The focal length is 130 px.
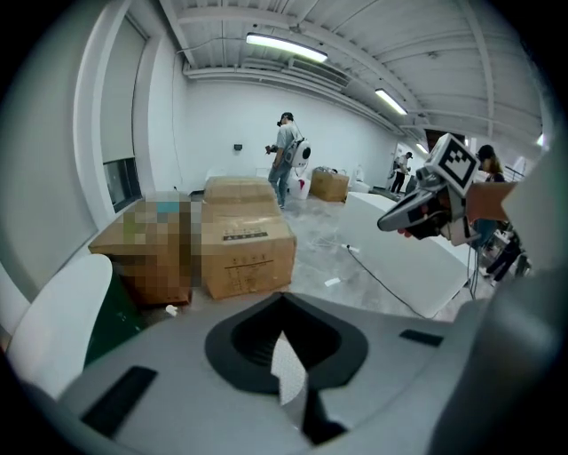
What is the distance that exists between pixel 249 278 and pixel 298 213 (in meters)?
1.554

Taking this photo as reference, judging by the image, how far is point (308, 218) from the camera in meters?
2.044

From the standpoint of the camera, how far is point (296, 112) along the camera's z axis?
2.413 metres

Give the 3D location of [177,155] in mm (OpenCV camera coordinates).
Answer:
(-1734, -1193, 1705)

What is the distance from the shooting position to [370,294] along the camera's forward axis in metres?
0.899

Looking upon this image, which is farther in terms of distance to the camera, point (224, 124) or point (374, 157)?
point (374, 157)

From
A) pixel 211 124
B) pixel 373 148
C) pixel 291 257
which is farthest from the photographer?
pixel 373 148

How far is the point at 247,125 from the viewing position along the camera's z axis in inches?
90.47

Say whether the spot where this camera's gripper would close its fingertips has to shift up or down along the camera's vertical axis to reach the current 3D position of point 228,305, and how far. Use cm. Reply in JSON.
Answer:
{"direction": "down", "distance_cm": 43.8}

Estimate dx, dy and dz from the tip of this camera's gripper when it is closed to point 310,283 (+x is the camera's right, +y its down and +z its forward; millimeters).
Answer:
(205, 383, 871)

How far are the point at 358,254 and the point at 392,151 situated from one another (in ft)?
16.971

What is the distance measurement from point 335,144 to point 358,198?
2.610 m

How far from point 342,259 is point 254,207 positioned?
0.982m

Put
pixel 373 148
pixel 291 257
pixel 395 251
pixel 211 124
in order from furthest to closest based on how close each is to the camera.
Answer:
pixel 373 148 > pixel 211 124 > pixel 395 251 > pixel 291 257

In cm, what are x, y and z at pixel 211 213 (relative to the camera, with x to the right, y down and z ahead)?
(-47.1, -9.2, 82.7)

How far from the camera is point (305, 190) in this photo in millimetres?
2762

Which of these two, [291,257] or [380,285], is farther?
[380,285]

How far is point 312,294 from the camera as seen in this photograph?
0.899m

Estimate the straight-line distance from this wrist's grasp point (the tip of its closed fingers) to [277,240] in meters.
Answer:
0.600

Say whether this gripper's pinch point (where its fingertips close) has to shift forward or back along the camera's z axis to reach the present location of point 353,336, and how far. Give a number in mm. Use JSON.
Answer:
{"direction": "back", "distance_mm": 56}

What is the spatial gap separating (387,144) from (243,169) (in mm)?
4900

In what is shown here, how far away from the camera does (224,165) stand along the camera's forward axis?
2.553m

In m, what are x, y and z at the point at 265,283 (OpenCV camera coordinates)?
(-0.114, 0.381, 0.863)

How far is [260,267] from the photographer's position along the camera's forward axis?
763 millimetres

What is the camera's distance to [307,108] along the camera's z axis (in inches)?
95.40

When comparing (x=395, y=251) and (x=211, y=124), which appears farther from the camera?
(x=211, y=124)

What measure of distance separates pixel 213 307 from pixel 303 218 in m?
1.643
